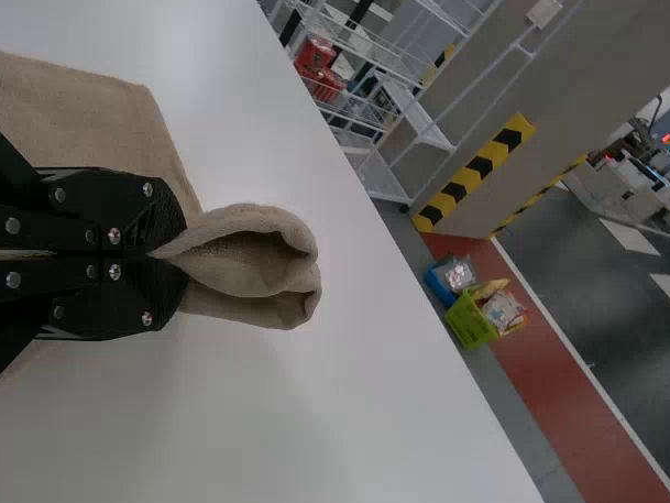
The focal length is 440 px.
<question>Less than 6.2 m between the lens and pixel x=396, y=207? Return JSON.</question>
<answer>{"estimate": true}</answer>
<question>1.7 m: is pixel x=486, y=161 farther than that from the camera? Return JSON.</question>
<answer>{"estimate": true}</answer>
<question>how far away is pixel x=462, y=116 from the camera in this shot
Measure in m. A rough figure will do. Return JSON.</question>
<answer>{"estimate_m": 2.2}</answer>
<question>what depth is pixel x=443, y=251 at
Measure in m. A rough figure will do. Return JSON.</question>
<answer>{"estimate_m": 2.5}</answer>
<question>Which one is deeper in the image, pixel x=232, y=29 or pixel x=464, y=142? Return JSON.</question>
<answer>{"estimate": "pixel x=464, y=142"}</answer>
